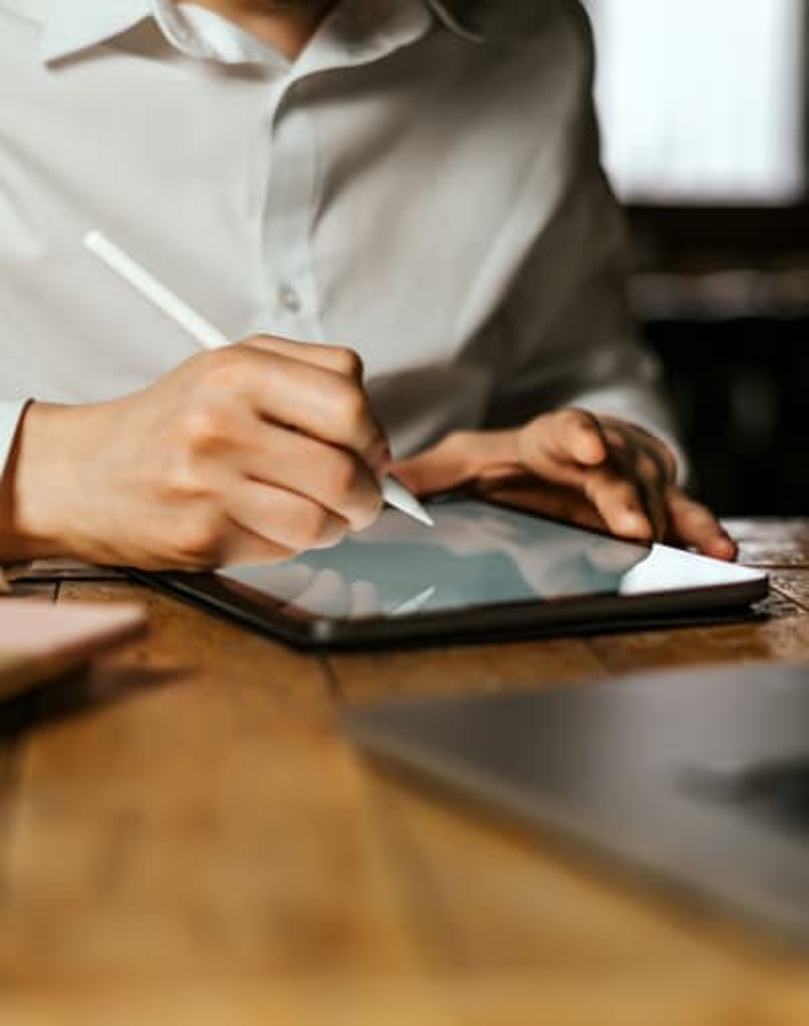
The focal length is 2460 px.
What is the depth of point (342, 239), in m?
1.217
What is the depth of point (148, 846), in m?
0.611
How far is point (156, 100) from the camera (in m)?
1.179
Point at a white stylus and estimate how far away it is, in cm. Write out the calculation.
Position in the image: (213, 340)
Edges: (87, 235), (431, 523)
Size in the image = sqrt((431 - 87)**2 + (523 - 235)**2) = 449 px
Actual size ~ 17.0 cm
Distance from the camera = focal length * actual size / size in the image = 2460 * 17.0 / 449 = 93.1 cm
